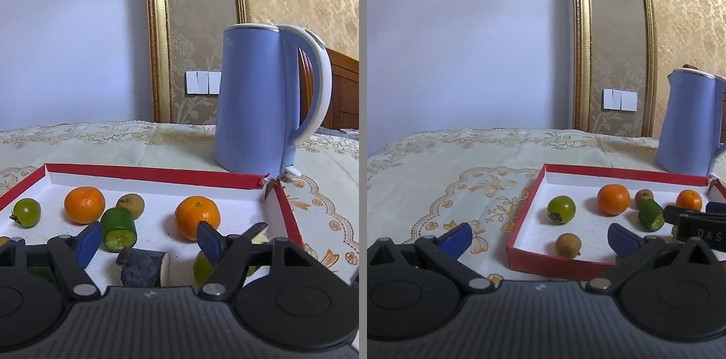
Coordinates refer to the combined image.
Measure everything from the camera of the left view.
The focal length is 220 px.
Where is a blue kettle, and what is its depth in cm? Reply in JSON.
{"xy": [264, 100], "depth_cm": 26.4}
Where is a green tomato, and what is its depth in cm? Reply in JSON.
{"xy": [27, 212], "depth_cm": 21.9}
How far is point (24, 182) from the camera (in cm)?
27.3
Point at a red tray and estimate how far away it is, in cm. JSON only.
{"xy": [158, 173], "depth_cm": 27.4}
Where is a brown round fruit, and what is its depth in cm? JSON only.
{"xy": [131, 205], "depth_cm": 22.7}
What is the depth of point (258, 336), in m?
0.04
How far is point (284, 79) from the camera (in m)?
0.24
